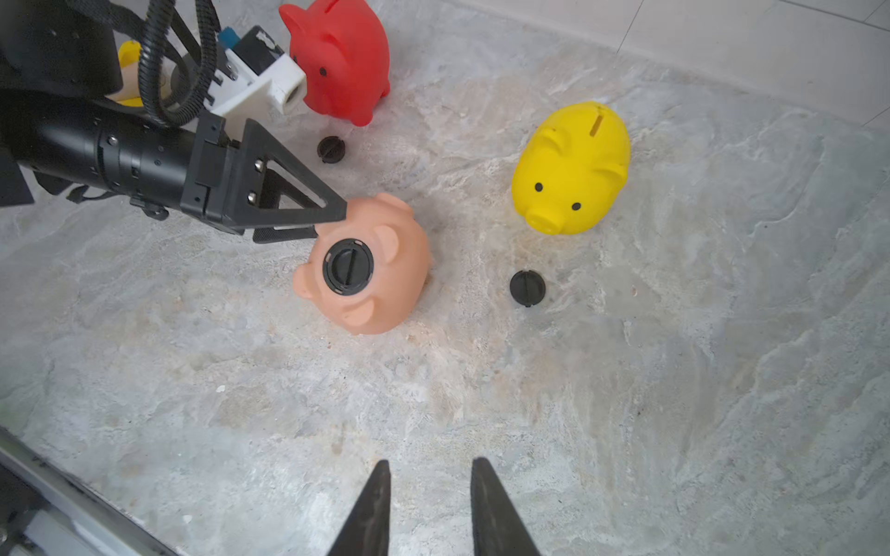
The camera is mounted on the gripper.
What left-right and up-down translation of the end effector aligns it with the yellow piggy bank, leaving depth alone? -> right 12.0 cm / up 5.9 cm
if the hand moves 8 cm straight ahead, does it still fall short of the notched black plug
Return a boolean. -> true
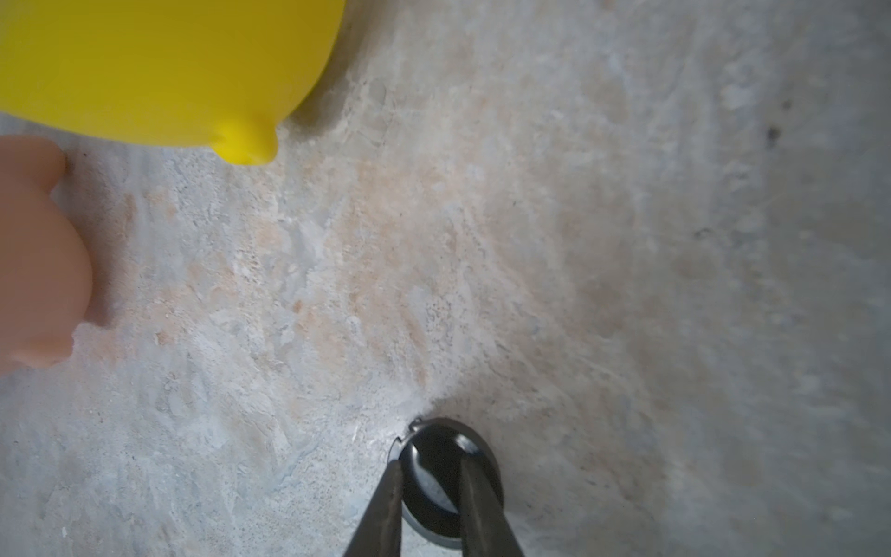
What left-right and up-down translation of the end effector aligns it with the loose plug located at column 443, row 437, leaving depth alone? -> right 0.3 cm / up 1.0 cm
